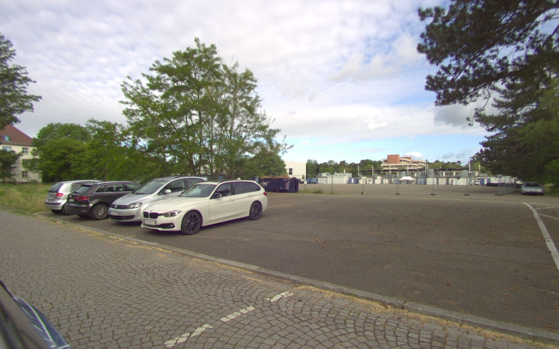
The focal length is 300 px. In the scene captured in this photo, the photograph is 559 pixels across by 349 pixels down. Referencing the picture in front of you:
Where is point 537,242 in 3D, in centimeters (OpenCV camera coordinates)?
(573, 147, 668)

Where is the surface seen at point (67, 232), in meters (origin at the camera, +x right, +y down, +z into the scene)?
(-6.42, 1.69, 8.87)

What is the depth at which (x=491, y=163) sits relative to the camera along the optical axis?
36925 millimetres

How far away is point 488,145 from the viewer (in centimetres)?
3757

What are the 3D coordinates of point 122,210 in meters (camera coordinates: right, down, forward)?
(-5.06, 1.14, 9.48)

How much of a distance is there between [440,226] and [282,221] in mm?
4792

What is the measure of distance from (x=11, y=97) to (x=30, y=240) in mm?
69874

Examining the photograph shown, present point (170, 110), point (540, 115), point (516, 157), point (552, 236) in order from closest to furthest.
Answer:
point (552, 236) → point (170, 110) → point (540, 115) → point (516, 157)

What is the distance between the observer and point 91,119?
17031 millimetres

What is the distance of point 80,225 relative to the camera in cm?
1045

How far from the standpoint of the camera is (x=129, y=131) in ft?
60.7

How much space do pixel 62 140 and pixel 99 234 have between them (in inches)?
3059

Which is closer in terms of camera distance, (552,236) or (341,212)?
(552,236)

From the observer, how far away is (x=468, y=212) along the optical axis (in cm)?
1152

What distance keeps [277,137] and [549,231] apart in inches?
687

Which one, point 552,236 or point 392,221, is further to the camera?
point 392,221

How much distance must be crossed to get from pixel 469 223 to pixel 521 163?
121 feet

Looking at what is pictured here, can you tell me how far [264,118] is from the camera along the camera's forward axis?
23767mm

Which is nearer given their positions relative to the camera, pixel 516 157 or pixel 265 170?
pixel 265 170

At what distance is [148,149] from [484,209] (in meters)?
17.9

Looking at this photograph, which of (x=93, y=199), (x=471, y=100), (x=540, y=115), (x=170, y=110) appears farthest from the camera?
(x=540, y=115)

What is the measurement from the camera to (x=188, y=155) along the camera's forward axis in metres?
16.8

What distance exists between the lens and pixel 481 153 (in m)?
39.6
